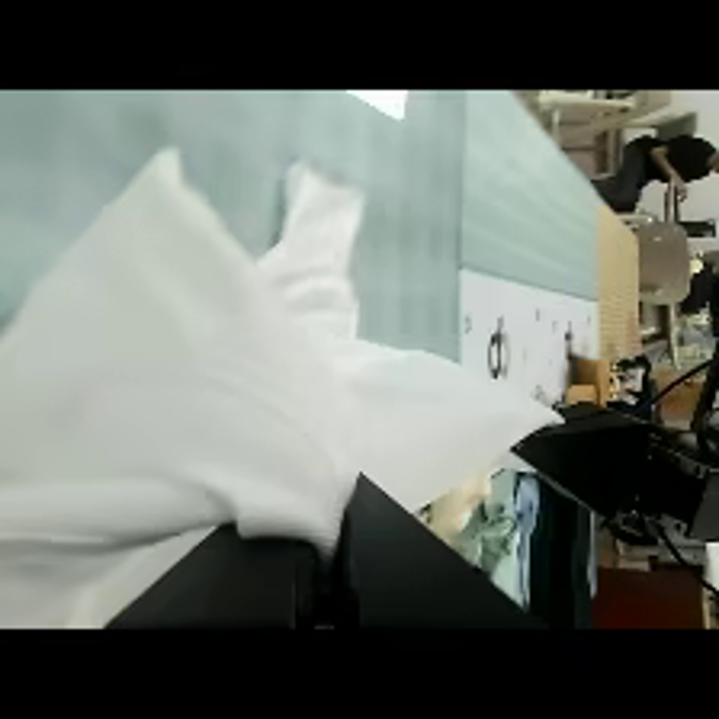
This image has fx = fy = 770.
distance from the surface at <338, 181> to the surface at <75, 242>: 288 mm
measured depth of the surface at <380, 207>: 686 mm
the surface at <75, 242> depth estimate: 373 mm
the surface at <239, 200> depth from viewpoint: 495 mm
